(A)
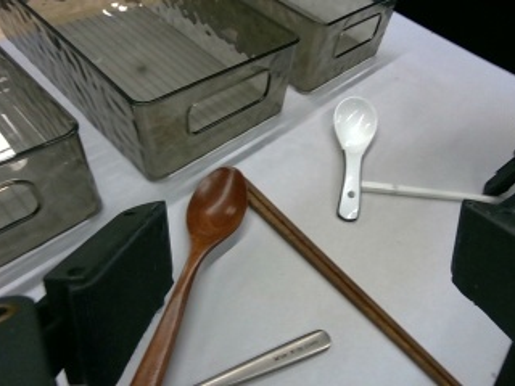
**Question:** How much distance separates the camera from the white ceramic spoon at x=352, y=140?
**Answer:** 316 millimetres.

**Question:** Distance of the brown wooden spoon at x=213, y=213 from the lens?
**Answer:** 242 millimetres.

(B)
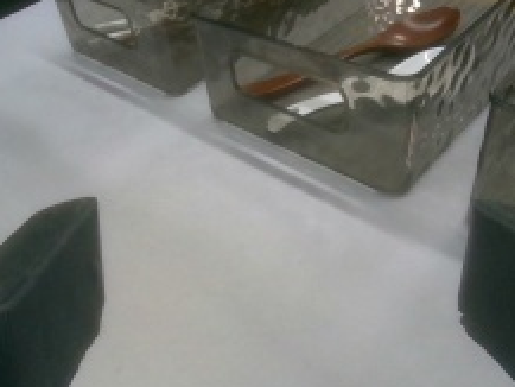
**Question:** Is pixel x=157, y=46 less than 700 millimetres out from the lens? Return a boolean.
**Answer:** True

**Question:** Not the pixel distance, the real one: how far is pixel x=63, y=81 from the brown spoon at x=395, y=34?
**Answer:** 267 millimetres.

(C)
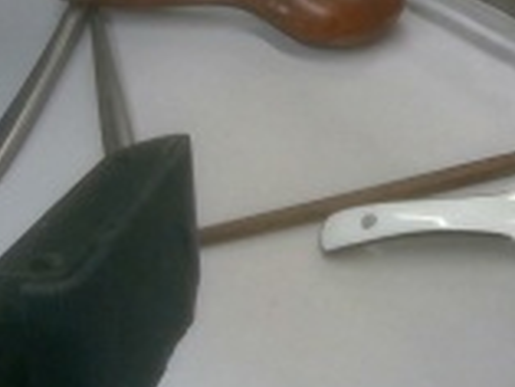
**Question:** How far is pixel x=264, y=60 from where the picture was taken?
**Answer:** 327 millimetres.

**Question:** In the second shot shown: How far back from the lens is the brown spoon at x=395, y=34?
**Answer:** 382 millimetres.

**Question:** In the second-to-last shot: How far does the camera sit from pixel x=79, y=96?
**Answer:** 402 millimetres.

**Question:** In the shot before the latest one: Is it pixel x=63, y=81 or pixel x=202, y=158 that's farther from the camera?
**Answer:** Pixel x=63, y=81.

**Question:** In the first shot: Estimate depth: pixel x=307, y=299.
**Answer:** 229 millimetres.

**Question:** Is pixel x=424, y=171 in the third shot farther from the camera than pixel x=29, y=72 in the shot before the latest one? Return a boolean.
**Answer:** False

